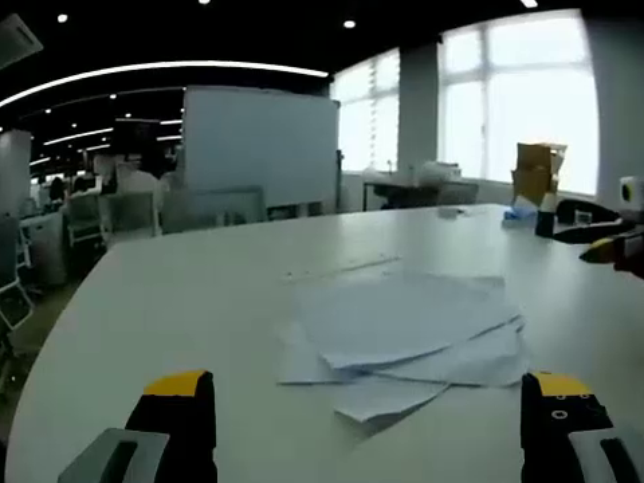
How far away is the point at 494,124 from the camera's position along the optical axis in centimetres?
211.8

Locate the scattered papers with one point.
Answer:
[404, 338]

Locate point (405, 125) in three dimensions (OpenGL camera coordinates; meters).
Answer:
(0.972, 1.403, -3.092)

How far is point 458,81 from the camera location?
235.8 cm

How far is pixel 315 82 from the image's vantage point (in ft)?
15.615

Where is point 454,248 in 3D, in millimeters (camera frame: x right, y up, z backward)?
(357, -20, -710)

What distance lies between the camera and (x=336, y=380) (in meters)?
0.262

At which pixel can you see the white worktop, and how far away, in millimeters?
[176,311], 394 millimeters

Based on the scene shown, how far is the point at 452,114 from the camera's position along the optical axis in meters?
2.508

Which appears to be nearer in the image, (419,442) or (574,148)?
(419,442)

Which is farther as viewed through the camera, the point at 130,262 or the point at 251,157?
the point at 251,157

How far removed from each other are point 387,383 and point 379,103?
3856 millimetres

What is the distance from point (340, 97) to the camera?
4224 mm

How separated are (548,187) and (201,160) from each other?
176.6 cm

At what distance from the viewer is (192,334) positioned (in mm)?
338

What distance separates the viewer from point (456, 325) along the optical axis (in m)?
0.339

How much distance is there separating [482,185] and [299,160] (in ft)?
6.056

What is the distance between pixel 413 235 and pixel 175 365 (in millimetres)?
781

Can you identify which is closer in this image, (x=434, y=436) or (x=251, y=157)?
(x=434, y=436)
